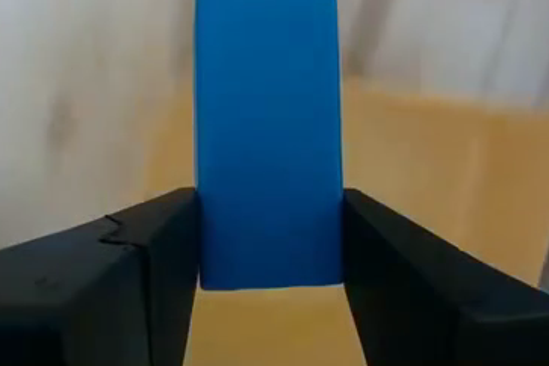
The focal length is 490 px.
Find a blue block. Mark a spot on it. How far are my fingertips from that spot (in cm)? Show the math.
Where the fingertips would meet: pixel (266, 215), depth ~ 11.0 cm
Blue block: pixel (265, 124), depth ~ 10.3 cm
Ahead = object depth - fingertip depth = 10.3 - 11.0 = -0.7 cm
Right of the fingertips ~ -0.1 cm
Down from the fingertips ~ -2.0 cm
Total distance = sqrt(ahead**2 + right**2 + down**2) = sqrt((-0.7)**2 + (-0.1)**2 + (-2.0)**2) = 2.1 cm
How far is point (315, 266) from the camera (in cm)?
10.0
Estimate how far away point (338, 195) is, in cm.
10.2
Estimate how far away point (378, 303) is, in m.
0.081
